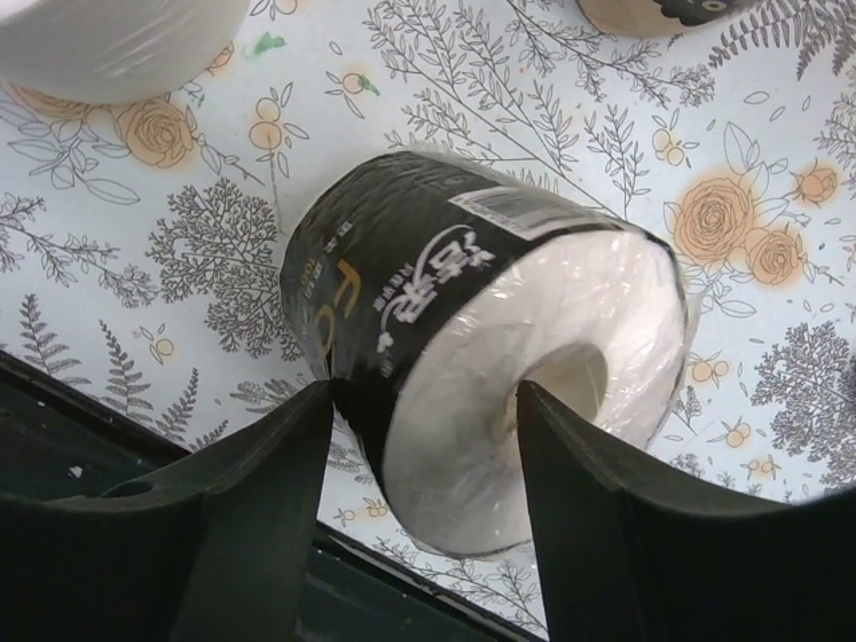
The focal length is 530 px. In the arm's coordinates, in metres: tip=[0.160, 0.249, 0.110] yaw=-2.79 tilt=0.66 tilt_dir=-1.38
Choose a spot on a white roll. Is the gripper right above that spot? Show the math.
White roll: pixel (99, 52)
Spot straight below the gripper: (423, 394)
Error right in the image ≈ -0.087 m
Error up in the image ≈ 0.094 m
Image right, in the arm's axes = (cos(yaw), sin(yaw)) = (cos(-2.79), sin(-2.79)) = (-0.939, -0.344)
Image up, in the arm's axes = (-sin(yaw), cos(yaw)) = (0.344, -0.939)
Move = error right · image right + error up · image up = -0.087 · (-0.939, -0.344) + 0.094 · (0.344, -0.939) = (0.114, -0.058) m
New position = tip + move = (0.160, 0.249) + (0.114, -0.058) = (0.274, 0.191) m
Distance to move = √(0.114² + (-0.058)²) = 0.128 m
Lined up (within 0.02 m)? 0.128 ≥ 0.02, so no
